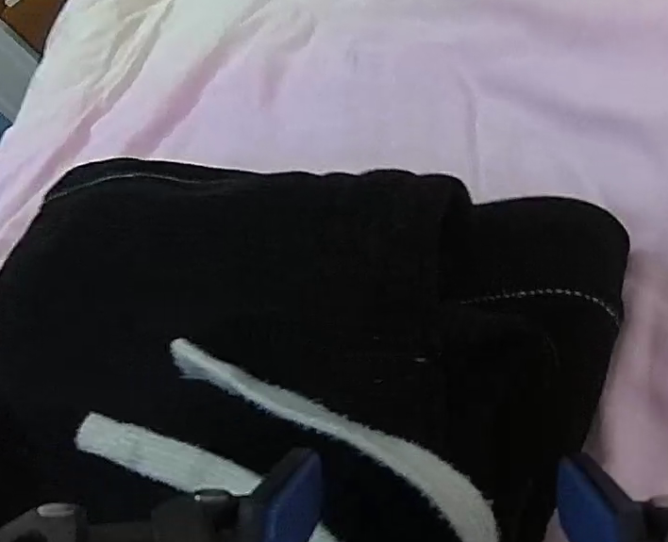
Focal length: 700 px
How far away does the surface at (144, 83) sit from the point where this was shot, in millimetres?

It's 478 mm away.

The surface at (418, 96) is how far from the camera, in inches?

Depth: 12.0 in.

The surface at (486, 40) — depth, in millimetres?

Around 298 mm.

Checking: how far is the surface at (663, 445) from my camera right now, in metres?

Its depth is about 0.172 m.

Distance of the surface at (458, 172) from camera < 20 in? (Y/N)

Y

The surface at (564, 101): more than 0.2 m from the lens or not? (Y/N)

Y

